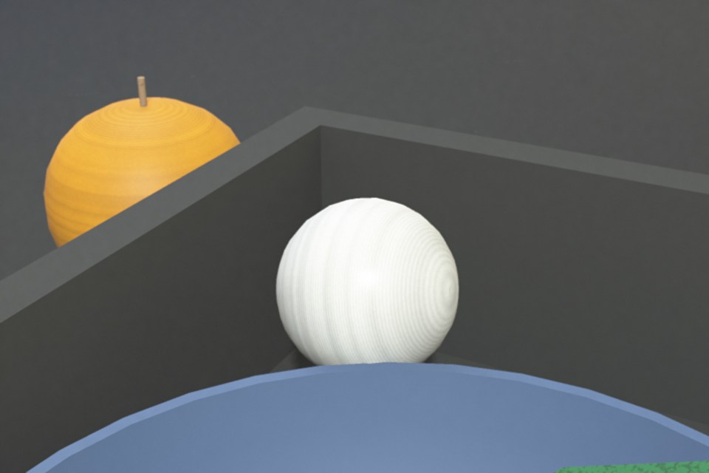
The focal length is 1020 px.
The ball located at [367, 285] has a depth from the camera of 21.9 centimetres.
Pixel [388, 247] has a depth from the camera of 22.2 centimetres.
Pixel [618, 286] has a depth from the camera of 29.6 centimetres.
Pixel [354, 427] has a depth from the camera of 22.6 centimetres.
